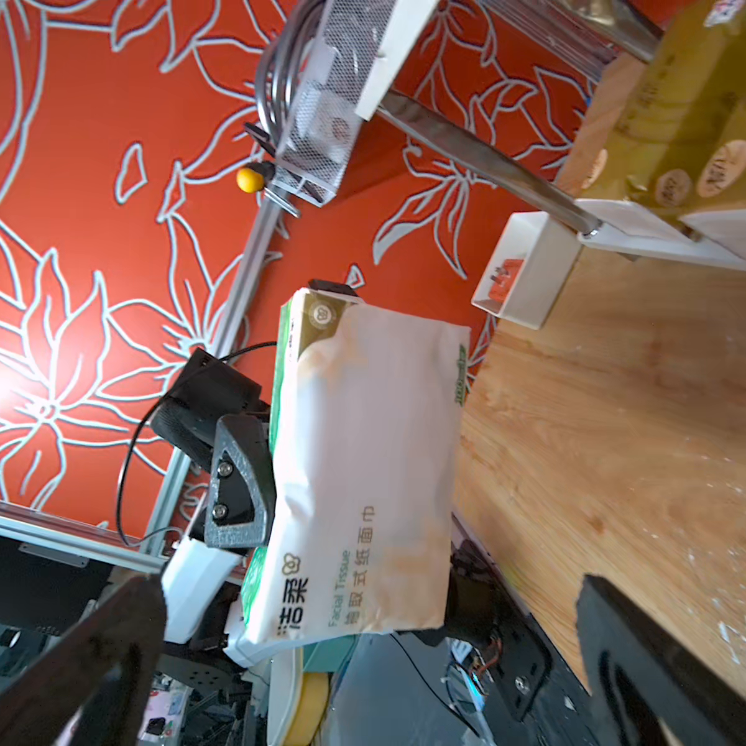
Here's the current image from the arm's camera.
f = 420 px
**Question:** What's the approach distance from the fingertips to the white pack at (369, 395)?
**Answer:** 10.0 cm or so.

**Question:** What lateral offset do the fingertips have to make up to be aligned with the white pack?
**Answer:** Probably 0.4 cm left.

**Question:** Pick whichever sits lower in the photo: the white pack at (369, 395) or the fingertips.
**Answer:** In the photo, the fingertips appear lower than the white pack at (369, 395).

